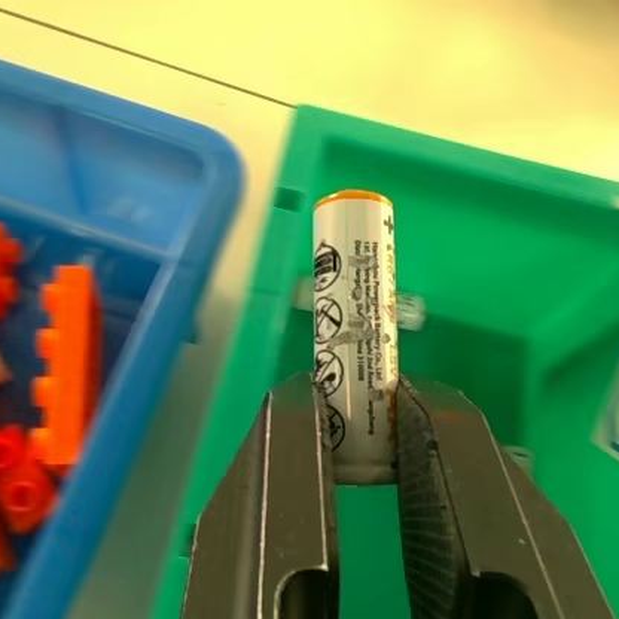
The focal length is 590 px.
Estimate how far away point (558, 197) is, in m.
0.161
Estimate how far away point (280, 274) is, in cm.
14.8
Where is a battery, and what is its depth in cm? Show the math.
Location: (354, 238)
Edge pixels: (352, 189), (359, 484)
Apparent size = √((359 − 352)² + (484 − 189)²) = 295 px
Real size ≈ 5.0 cm
Depth = focal length × real size ÷ apparent size = 590 × 5.0 ÷ 295 = 10.0 cm
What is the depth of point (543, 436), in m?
0.200
